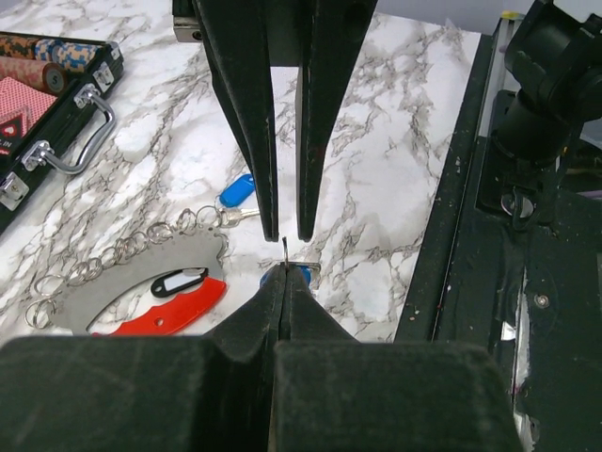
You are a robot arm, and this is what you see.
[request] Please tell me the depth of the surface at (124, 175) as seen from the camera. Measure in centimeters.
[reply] 38.4 cm
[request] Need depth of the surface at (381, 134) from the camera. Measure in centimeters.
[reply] 42.2 cm
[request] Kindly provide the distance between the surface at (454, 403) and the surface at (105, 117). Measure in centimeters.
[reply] 48.2 cm
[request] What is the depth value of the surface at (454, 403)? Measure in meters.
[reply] 0.030 m
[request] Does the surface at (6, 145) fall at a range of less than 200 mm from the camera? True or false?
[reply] False
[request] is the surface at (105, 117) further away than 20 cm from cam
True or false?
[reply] True
